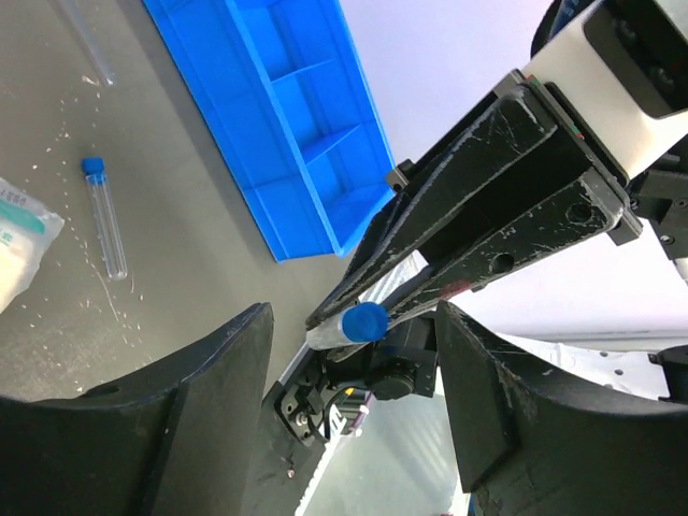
[request] Which is farther from the spot the photo was taken from, the surface at (195, 138) or the surface at (204, 450)?
[reply] the surface at (195, 138)
[request] Measure how far the surface at (195, 138) and the surface at (44, 183) are from each other. No need to be exact.
[reply] 0.14 meters
[request] Distance of the surface at (345, 84) from the lens? No need to be exact.
[reply] 0.51 meters
